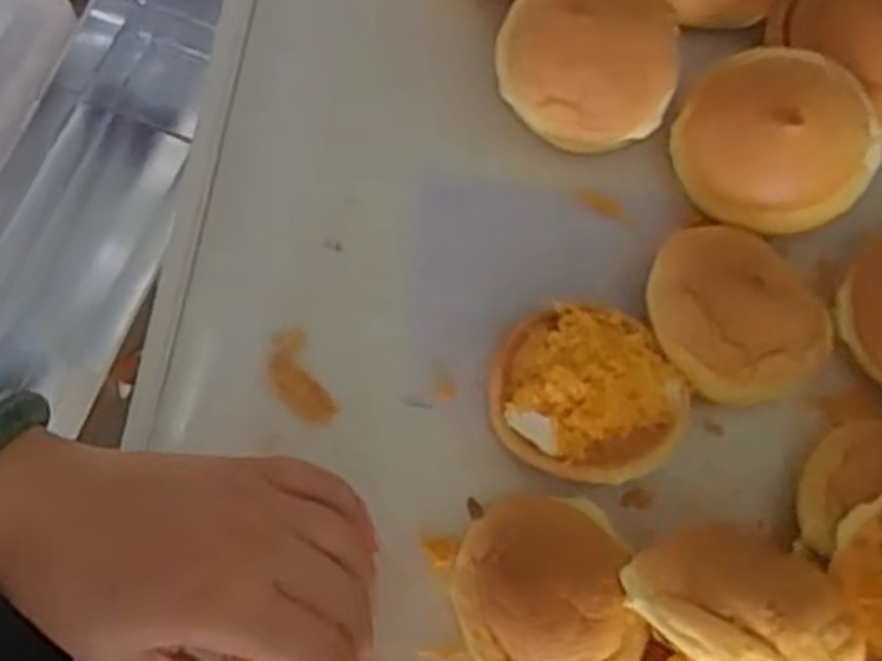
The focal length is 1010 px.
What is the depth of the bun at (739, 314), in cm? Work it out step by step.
Opposite edges: (645, 316), (831, 316)
Physical size ≈ 8.1 cm
Size in the image = 831 - 645 = 186 px
Distance from the camera = focal length · physical size / size in the image = 1010 · 8.1 / 186 = 44.0 cm
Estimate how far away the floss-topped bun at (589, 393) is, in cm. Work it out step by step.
Opposite edges: (489, 395), (690, 395)
Physical size ≈ 8.6 cm
Size in the image = 690 - 489 = 201 px
Distance from the camera = focal length · physical size / size in the image = 1010 · 8.6 / 201 = 43.2 cm
